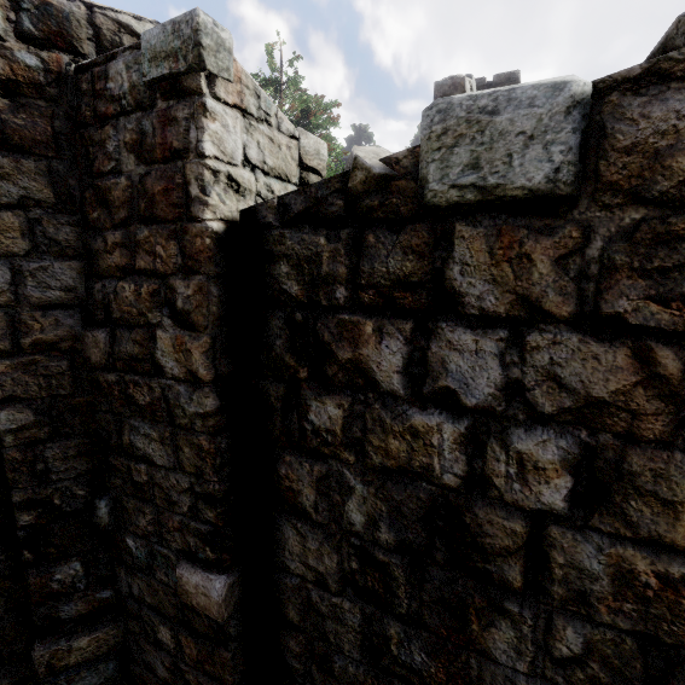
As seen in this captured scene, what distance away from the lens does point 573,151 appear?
1540 mm

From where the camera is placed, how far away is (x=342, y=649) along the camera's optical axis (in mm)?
2683

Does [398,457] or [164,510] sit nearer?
[398,457]

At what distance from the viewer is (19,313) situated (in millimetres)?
2692

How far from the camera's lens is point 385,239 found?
2.03 metres

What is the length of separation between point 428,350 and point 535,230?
0.75m

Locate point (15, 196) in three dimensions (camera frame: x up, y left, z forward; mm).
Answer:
(959, 2136, 2555)

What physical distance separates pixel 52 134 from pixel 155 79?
93 cm

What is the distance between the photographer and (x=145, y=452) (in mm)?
2827

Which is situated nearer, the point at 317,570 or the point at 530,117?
the point at 530,117

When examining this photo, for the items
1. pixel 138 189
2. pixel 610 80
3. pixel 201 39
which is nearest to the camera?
pixel 610 80

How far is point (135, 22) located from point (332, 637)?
175 inches

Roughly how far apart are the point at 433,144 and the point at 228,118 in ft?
4.21

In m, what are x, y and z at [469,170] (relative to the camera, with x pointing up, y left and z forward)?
(0.78, -0.58, 1.72)

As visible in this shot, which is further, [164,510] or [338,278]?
[164,510]

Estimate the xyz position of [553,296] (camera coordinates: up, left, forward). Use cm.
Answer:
(21, -95, 170)

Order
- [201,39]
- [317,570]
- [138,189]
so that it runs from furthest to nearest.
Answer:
[317,570], [138,189], [201,39]

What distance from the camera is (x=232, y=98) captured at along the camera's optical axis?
2296 millimetres

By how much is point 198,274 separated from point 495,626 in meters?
2.58

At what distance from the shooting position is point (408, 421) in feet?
6.96

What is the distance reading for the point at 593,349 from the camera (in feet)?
5.46

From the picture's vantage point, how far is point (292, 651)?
292 centimetres

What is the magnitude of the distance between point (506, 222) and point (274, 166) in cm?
170
